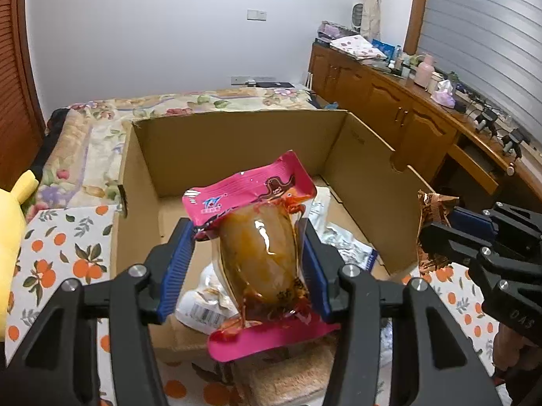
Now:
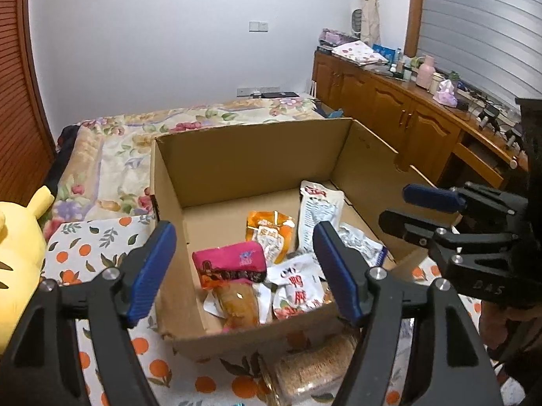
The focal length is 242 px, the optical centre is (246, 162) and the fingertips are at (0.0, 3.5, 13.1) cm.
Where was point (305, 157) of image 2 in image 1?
[295, 149]
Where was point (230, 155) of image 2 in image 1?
[211, 144]
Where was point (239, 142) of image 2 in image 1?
[225, 129]
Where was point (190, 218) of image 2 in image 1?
[167, 209]
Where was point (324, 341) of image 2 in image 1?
[303, 351]
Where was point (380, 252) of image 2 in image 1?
[370, 256]
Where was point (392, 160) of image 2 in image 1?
[387, 158]
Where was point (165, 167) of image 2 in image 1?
[141, 153]
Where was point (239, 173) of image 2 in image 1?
[221, 164]
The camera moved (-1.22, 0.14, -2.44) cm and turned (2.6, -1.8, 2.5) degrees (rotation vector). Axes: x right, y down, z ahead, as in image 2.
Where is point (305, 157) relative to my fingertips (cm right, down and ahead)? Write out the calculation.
Match in image 1: (295, 149)
Lens distortion: small
With the camera's turn undone = (295, 149) rotated by (-2.6, 1.8, -2.5) degrees = (303, 158)
Parallax in x = 303 − 305 = -2 px, too small to triangulate
Depth by eye ≈ 37.9 cm
Right of the camera ≈ 9.6 cm
Down from the camera ≈ -0.7 cm
From the fingertips = (right, down, depth) − fingertips = (9.6, -0.7, 37.9) − (0.0, 3.5, 13.1) = (9.6, -4.2, 24.8) cm
Would the fingertips close on that exact spot? no
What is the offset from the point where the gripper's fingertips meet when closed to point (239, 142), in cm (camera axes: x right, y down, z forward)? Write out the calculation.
Match in image 1: (225, 129)
Lens distortion: small
With the camera's turn undone = (225, 129) rotated by (-2.6, 1.8, -2.5) degrees = (232, 141)
Parallax in x = 232 − 239 = -7 px, too small to triangulate
Depth by eye ≈ 32.7 cm
Right of the camera = (x − centre x) × depth / focal length = (239 − 246) × 32.7 / 242 = -0.9 cm
Down from the camera = (y − centre y) × depth / focal length = (142 − 162) × 32.7 / 242 = -2.7 cm
From the fingertips = (right, down, depth) − fingertips = (-0.9, -2.7, 32.7) − (0.0, 3.5, 13.1) = (-0.9, -6.2, 19.6) cm
Would the fingertips close on that exact spot? no
